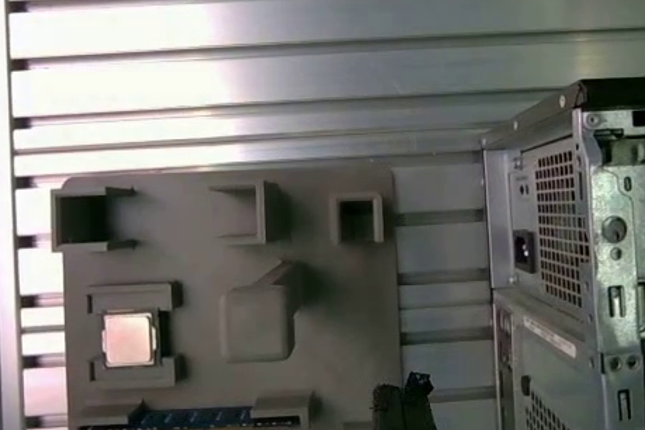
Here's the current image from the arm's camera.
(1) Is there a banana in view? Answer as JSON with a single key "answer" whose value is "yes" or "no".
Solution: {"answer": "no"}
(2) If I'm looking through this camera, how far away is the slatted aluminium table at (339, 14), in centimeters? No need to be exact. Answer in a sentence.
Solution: Looking through the camera, the slatted aluminium table at (339, 14) is about 38 centimetres away.
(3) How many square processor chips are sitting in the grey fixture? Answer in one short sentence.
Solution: There is one square processor chip in the grey fixture.
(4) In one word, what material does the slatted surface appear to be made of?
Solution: Metal
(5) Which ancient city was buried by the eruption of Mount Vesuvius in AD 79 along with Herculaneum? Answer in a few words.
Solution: The city of Pompeii
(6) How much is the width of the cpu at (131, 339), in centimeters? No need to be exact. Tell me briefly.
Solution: The width of the cpu at (131, 339) is 3 centimetres.
